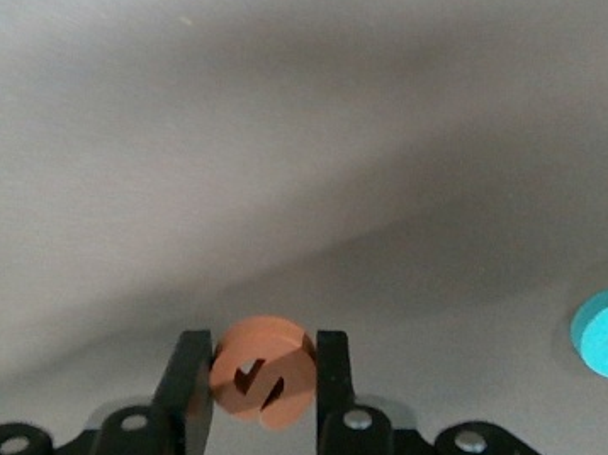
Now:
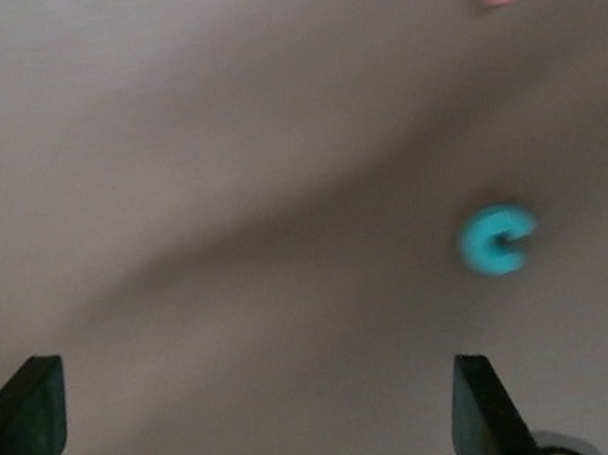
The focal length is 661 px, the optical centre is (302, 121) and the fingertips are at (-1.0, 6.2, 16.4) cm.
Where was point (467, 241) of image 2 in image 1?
[584, 332]
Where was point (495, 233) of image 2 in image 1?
out of view
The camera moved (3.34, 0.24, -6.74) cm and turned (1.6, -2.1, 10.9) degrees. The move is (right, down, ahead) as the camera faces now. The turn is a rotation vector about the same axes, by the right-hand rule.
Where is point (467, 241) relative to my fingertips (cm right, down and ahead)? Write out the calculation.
Same point in image 1: (584, 332)
Lens distortion: small
Without the rotation = (584, 332) rotated by (-1.6, 2.1, -10.9) degrees = (653, 295)
Parallax in x = 653 - 467 = 186 px
Pixels from centre = 653 - 302 = 351 px
Depth = (focal length × move right - pixels from centre × move ahead) / parallax = (661 × 3.34 - 351 × (-6.74)) / 186 = (2207.74 - (-2365.74)) / 186 = 4573.48 / 186 = 24.6 cm
Right of the camera = (x - centre x) × depth / focal length = (467 - 302) × 24.6 / 661 = 6.1 cm
Down from the camera = (y - centre y) × depth / focal length = (241 - 121) × 24.6 / 661 = 4.5 cm
From the fingertips = (right, down, depth) - fingertips = (6.1, 4.5, 24.6) - (-1.0, 6.2, 16.4) = (7.1, -1.7, 8.2) cm
Between the fingers? no
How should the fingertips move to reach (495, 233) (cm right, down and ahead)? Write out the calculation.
Same point in image 1: out of view, so can't triangulate
Estimated depth ≈ 24.7 cm
Right of the camera = (x - centre x) × depth / focal length = (495 - 302) × 24.7 / 661 = 7.2 cm
Down from the camera = (y - centre y) × depth / focal length = (233 - 121) × 24.7 / 661 = 4.2 cm
From the fingertips = (right, down, depth) - fingertips = (7.2, 4.2, 24.7) - (-1.0, 6.2, 16.4) = (8.2, -2.0, 8.3) cm
Between the fingers? no
